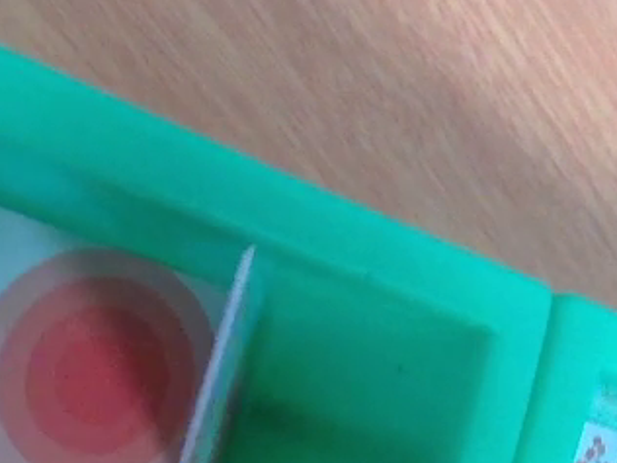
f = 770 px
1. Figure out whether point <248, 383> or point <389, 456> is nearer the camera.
Closer: point <389, 456>
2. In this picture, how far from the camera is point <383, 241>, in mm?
About 114 millimeters.
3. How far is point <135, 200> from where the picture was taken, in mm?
Depth: 102 millimeters.
